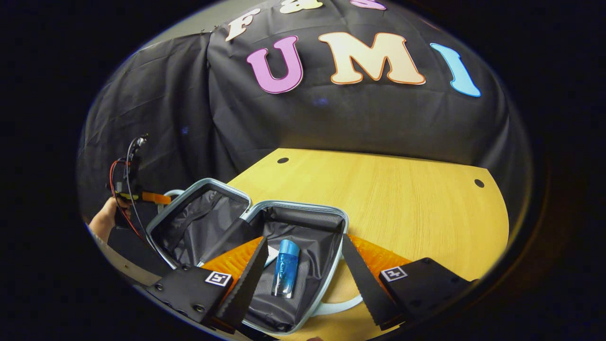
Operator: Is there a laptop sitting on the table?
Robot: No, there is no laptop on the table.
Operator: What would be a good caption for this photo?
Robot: A gripper hovers over an open case with a blue bottle inside.
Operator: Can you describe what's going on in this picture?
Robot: A fisheye view shows a gripper with orange and black fingers reaching toward an open case holding a blue bottle on a wooden table, with colorful letters on a black cloth behind it.
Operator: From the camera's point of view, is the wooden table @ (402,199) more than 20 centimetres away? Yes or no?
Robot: Yes
